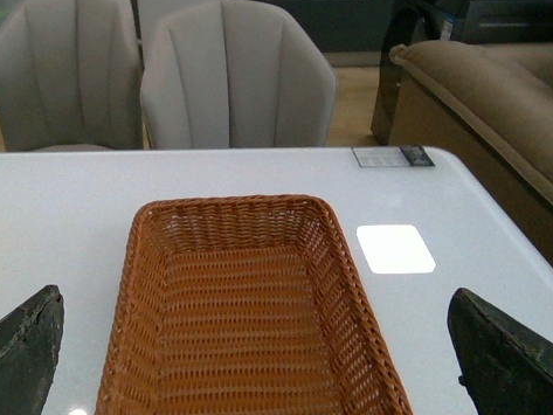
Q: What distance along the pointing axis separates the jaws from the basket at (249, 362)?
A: About 9.5 in, forward only.
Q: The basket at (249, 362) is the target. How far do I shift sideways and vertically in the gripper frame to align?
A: Move 0.9 in right and 12.1 in down.
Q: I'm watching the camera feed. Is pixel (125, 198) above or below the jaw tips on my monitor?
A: In the picture, pixel (125, 198) is above the jaw tips.
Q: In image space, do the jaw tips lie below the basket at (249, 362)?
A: No.
